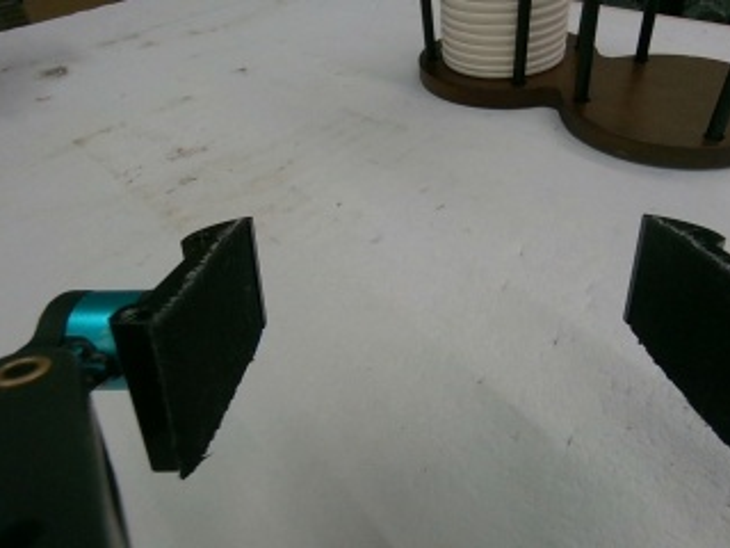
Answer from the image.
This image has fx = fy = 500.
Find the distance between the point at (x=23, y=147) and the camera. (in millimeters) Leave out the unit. 303
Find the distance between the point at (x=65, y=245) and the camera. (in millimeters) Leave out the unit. 224
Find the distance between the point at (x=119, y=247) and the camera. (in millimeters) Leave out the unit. 217
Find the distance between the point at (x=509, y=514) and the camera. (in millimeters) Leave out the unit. 115
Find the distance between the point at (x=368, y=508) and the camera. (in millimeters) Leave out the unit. 122
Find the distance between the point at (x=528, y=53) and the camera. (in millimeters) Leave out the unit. 256
